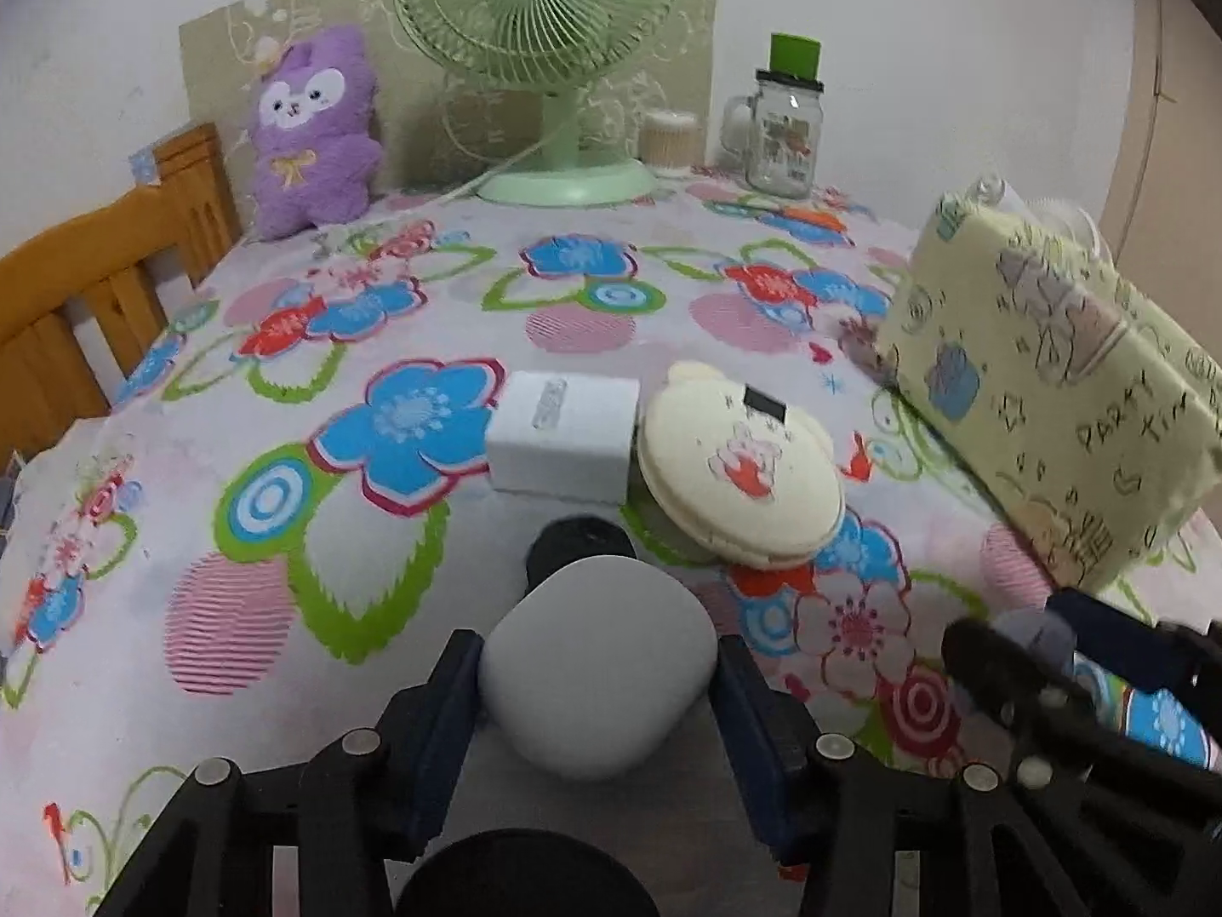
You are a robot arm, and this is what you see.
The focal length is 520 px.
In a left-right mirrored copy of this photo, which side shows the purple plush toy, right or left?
right
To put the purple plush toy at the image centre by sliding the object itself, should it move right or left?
right
